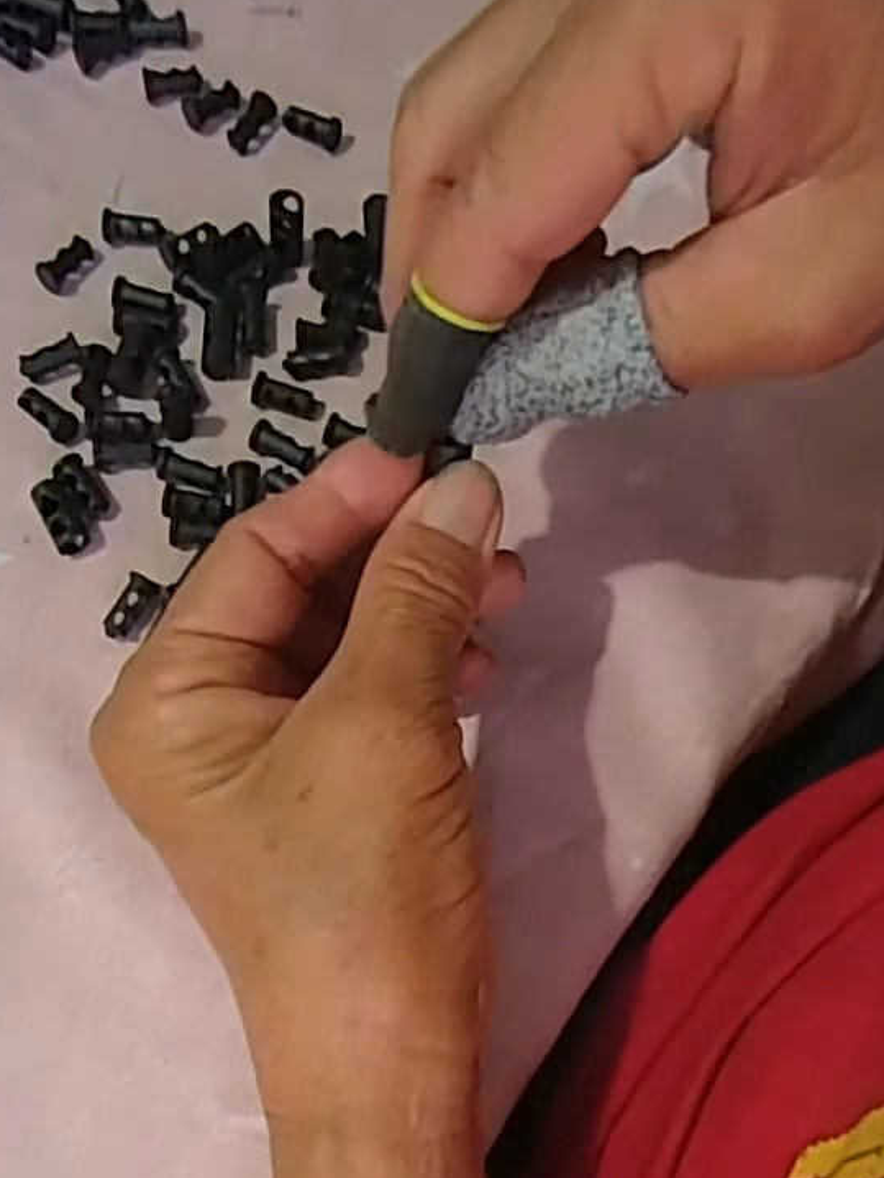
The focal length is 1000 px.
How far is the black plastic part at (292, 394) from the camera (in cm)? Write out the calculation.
Edges: (251, 387), (324, 414)
Real size ≈ 2.0 cm
Size in the image = √((324 - 251)² + (414 - 387)²) = 78 px
Depth = focal length · real size / size in the image = 1000 · 2.0 / 78 = 25.6 cm
